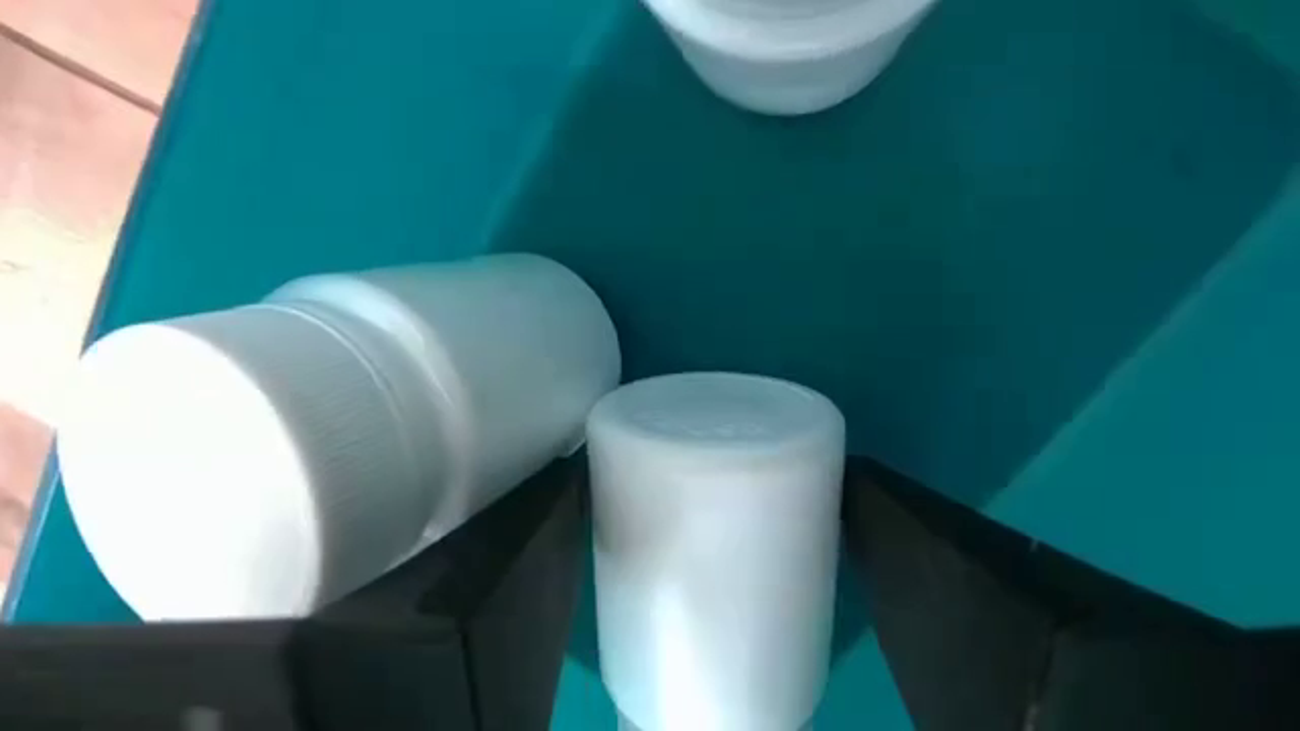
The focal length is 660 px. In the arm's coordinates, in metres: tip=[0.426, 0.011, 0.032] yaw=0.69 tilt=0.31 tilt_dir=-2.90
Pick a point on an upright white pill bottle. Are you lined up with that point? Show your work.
Upright white pill bottle: at (716, 510)
Going straight down, the gripper lands at: (716, 486)
Offset right in the image ≈ 0.004 m
Offset up in the image ≈ 0.006 m, after correcting for the viewing angle (in raw pixels, the point is below the landing spot)
Image right, in the arm's axes = (cos(yaw), sin(yaw)) = (cos(0.69), sin(0.69)) = (0.771, 0.637)
Image up, in the arm's axes = (-sin(yaw), cos(yaw)) = (-0.637, 0.771)
Move = offset right × image right + offset up × image up = 0.004 × (0.771, 0.637) + 0.006 × (-0.637, 0.771) = (-0.001, 0.007) m
Target = tip + move = (0.426, 0.011) + (-0.001, 0.007) = (0.425, 0.018) m
Distance to move = √((-0.001)² + 0.007²) = 0.007 m
Lined up (within 0.02 m)? 0.007 < 0.02, so yes
